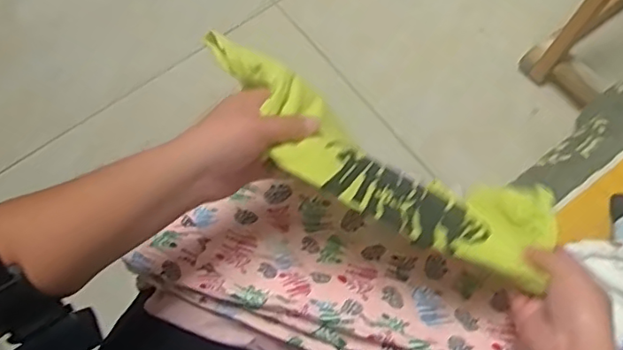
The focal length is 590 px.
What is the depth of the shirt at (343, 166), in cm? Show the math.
Opposite edges: (212, 54), (554, 215)
Real size ≈ 32.0 cm
Apparent size = √((554 - 212)² + (215 - 54)²) = 378 px
Depth = focal length · real size / apparent size = 590 · 32.0 / 378 = 49.9 cm
